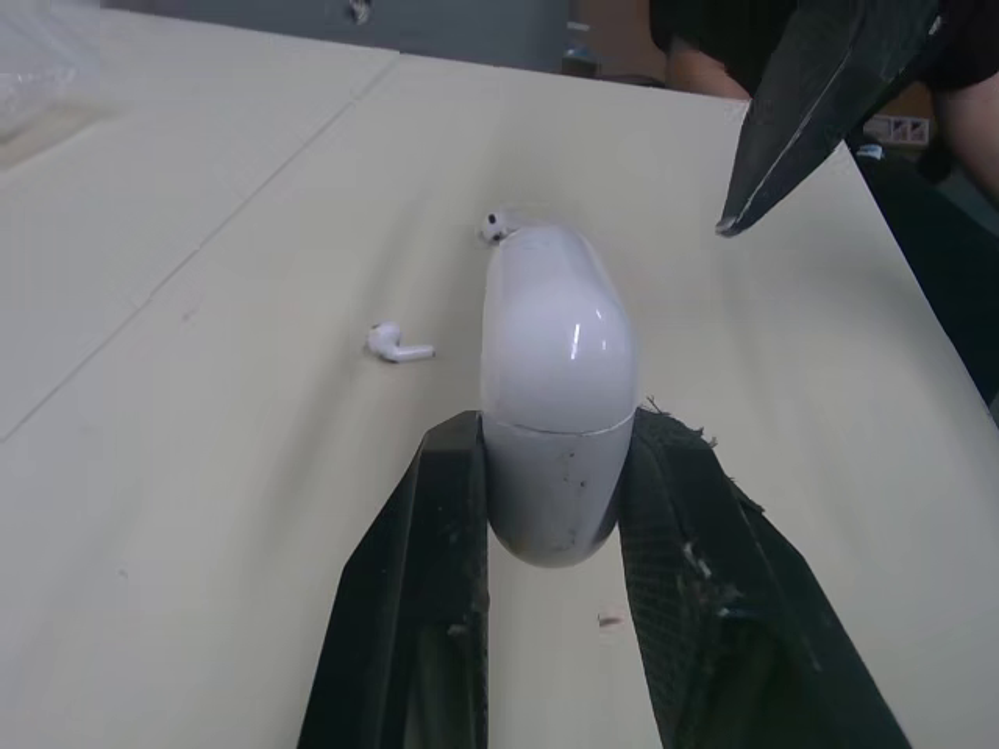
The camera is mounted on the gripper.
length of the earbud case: 4.9cm
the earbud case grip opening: 2.0cm
